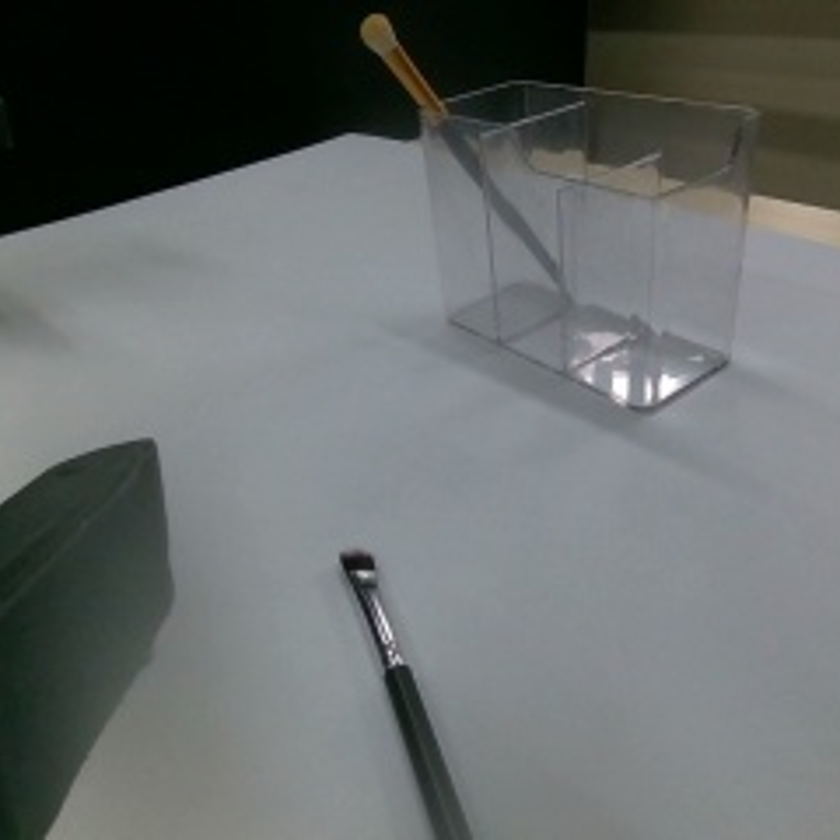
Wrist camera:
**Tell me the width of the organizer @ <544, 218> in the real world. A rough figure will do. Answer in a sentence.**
I'd estimate 0.13 m.

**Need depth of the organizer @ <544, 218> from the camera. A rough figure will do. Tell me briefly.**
0.28 m or so.

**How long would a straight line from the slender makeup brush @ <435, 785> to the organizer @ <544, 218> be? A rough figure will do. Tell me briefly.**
Estimated: 0.20 m.

